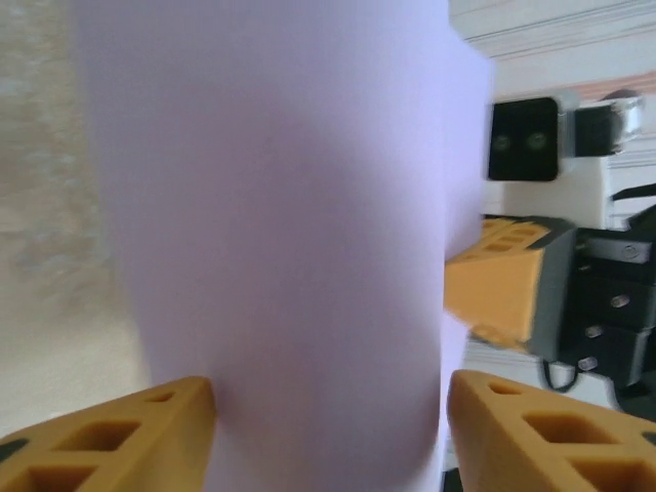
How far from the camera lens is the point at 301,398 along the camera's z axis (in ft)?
0.279

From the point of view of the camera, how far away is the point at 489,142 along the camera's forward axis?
0.705 feet

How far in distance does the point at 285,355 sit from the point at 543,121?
0.591ft

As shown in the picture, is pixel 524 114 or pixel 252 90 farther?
pixel 524 114

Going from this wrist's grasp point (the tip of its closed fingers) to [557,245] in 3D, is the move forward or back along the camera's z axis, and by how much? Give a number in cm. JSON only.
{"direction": "forward", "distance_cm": 6.8}

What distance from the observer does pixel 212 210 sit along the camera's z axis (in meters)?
0.091

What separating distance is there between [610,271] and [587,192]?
0.041 m

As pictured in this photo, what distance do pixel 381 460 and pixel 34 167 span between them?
0.169 m

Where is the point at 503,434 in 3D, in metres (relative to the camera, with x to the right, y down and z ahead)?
(0.030, 0.032, 0.065)

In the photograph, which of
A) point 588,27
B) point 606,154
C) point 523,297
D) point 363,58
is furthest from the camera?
point 588,27

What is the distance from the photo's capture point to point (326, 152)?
0.254 feet

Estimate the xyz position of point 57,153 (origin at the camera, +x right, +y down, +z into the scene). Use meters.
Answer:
(-0.114, -0.038, 0.169)

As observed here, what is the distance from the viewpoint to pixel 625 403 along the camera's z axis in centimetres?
24.2

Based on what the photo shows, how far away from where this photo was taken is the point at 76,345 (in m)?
0.175

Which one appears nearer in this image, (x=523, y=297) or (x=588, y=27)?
(x=523, y=297)

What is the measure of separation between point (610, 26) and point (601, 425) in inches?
28.84

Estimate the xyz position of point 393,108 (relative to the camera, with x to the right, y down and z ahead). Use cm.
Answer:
(1.4, -2.7, 7.8)

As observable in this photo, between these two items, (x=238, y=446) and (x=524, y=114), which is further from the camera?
(x=524, y=114)

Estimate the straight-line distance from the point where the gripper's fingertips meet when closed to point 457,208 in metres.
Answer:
0.096

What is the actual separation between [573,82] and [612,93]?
0.056 metres

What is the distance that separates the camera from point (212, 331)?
3.70 inches

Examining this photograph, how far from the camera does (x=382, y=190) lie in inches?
3.15

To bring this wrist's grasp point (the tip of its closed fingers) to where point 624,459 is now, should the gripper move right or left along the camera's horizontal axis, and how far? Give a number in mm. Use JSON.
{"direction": "right", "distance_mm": 43}

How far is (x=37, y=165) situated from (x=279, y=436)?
0.150m

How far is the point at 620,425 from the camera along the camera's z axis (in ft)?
0.212

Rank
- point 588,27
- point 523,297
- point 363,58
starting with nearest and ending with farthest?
point 363,58 < point 523,297 < point 588,27

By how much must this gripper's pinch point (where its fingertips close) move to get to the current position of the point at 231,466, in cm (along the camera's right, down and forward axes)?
(-2.3, 2.0, 0.2)
